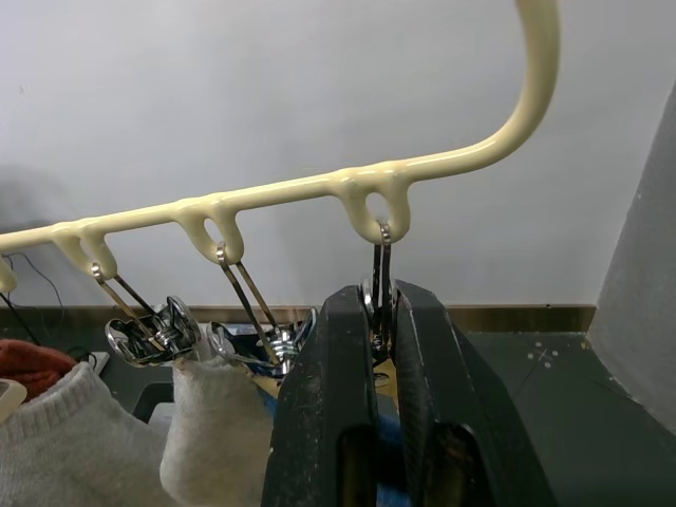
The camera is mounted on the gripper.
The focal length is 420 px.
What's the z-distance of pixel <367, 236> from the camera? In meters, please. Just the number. 0.107
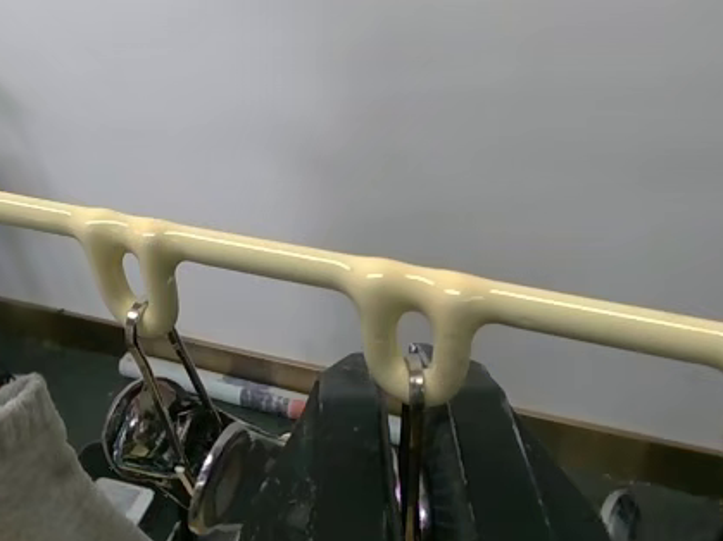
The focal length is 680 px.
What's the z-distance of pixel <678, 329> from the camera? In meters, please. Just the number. 0.075
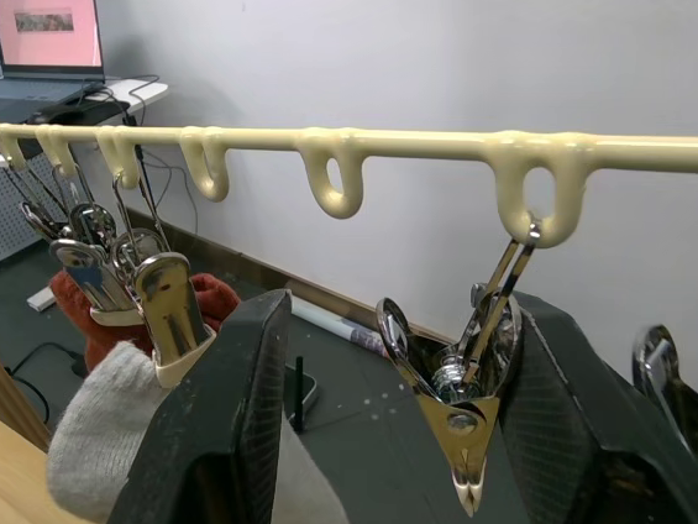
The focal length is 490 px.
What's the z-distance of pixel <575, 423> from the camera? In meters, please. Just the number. 0.065
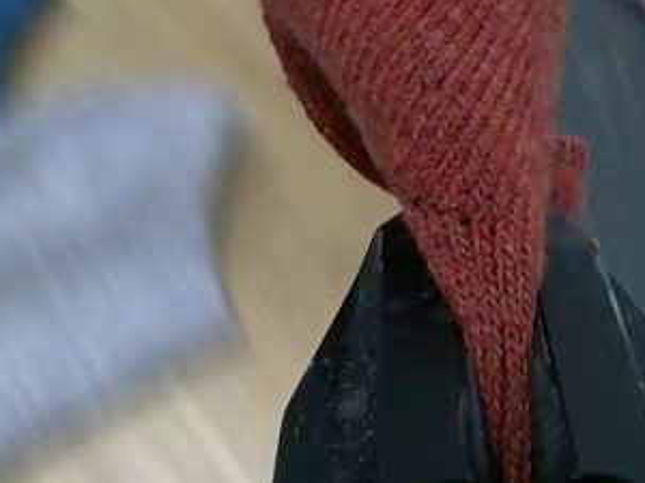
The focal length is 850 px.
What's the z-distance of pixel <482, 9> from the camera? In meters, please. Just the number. 0.072
